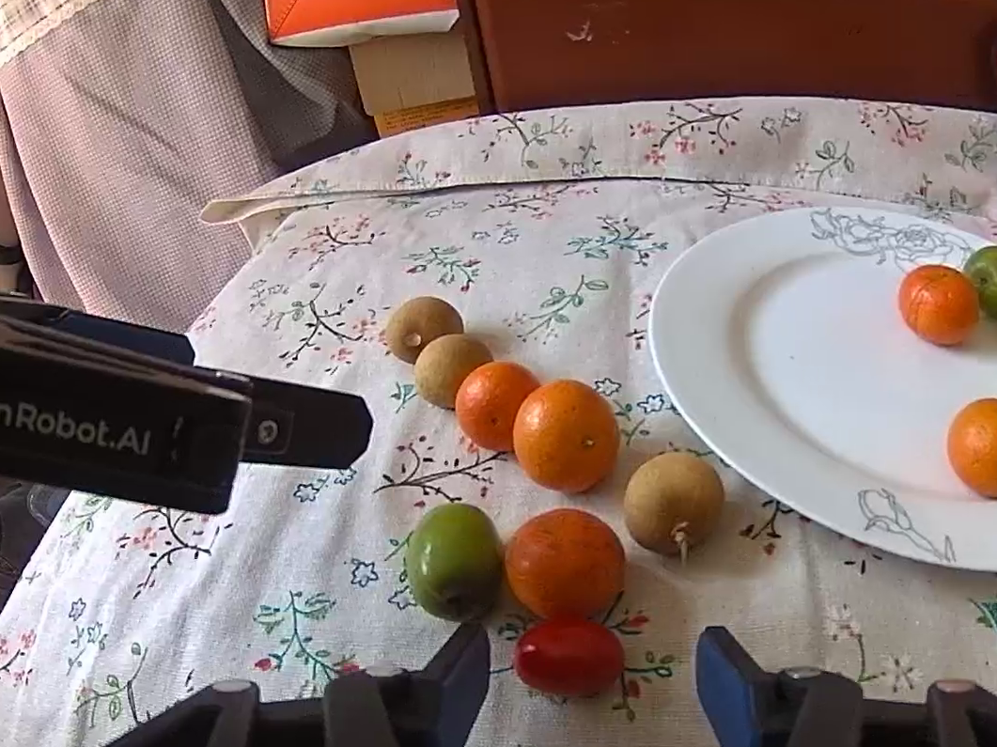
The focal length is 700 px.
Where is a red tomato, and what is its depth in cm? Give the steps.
Position in the image: (560, 656)
Endpoints: (515, 654), (624, 660)
Span in the image = sqrt((624 - 515)^2 + (660 - 654)^2) = 109 px
Physical span: about 2.7 cm
Depth = focal length * physical span / span in the image = 700 * 2.7 / 109 = 17.3 cm
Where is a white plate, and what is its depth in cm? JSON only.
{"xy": [785, 350], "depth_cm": 25.0}
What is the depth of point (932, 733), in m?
0.078
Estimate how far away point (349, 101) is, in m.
0.526
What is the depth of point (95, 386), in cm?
8.5
